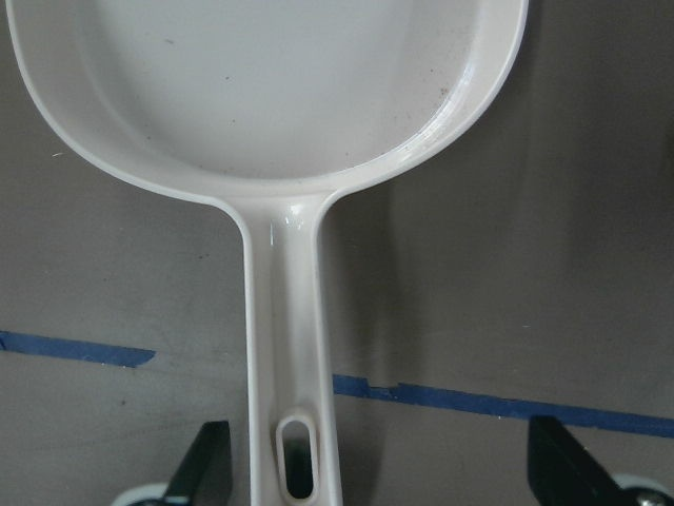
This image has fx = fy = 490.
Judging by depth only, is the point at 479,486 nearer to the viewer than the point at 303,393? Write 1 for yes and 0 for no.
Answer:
0
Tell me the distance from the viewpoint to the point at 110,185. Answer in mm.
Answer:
252 millimetres
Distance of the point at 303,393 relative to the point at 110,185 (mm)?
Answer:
155 millimetres
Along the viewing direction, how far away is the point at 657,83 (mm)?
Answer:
245 millimetres
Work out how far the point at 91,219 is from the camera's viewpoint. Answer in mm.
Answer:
253 millimetres
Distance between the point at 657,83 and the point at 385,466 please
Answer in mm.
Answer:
239 millimetres
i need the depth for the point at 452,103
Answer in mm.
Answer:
242 millimetres
